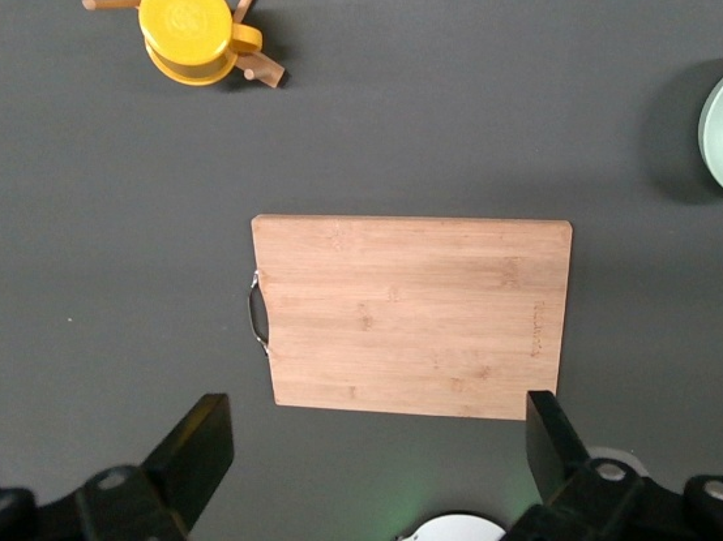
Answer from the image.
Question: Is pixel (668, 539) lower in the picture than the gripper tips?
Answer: Yes.

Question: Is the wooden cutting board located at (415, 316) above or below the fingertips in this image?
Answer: Above.

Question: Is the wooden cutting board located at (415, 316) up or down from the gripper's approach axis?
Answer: Down.

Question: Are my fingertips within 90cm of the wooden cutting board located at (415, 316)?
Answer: Yes.

